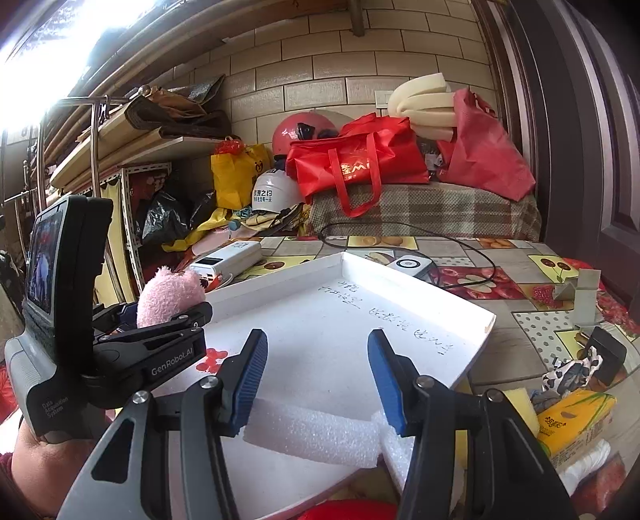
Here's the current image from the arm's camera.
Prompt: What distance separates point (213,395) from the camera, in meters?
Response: 0.070 meters

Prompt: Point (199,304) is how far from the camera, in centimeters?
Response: 19.0 centimeters

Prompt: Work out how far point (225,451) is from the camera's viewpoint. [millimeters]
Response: 134 millimeters

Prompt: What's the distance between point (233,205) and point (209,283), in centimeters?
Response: 57.1 centimeters

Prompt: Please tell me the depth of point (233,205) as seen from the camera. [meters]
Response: 0.859 meters

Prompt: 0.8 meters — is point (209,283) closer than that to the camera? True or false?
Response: true

